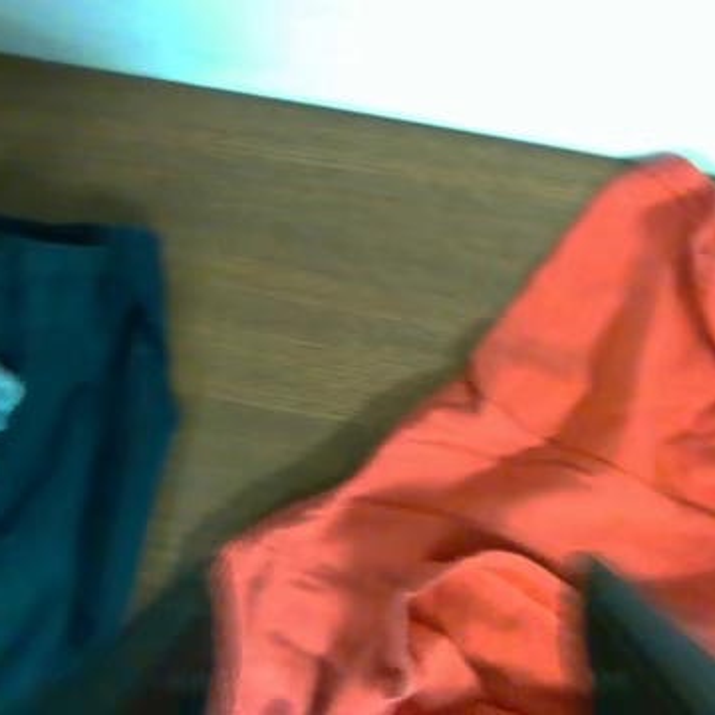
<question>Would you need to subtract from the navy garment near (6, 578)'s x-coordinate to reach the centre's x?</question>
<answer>no</answer>
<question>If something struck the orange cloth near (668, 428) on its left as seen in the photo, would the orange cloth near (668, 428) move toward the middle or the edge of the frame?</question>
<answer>the edge</answer>
